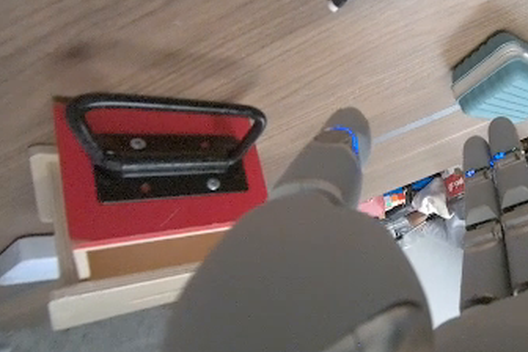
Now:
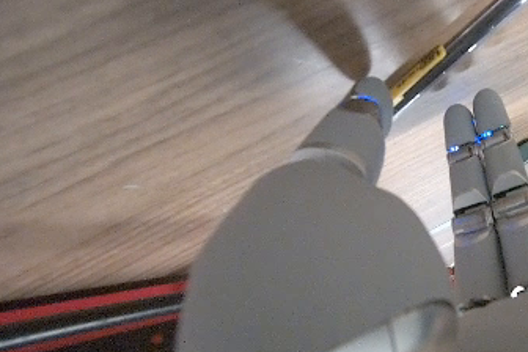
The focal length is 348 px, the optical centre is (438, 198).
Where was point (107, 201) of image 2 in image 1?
[165, 32]
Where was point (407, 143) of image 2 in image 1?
[377, 18]
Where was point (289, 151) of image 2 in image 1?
[282, 10]
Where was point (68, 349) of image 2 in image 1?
[152, 137]
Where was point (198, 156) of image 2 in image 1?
[218, 4]
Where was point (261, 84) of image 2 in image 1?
out of view
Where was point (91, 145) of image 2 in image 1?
out of view
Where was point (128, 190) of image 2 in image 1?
[177, 25]
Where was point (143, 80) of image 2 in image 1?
out of view
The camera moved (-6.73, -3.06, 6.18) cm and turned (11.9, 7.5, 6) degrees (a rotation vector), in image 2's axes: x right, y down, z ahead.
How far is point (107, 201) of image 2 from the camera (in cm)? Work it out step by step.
In image 1: (165, 32)
Lens distortion: small, but non-square pixels can throw off triangulation
Depth: about 13.1 cm
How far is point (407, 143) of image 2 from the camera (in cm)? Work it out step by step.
In image 1: (377, 18)
Lens distortion: small, but non-square pixels can throw off triangulation
Depth: about 19.7 cm
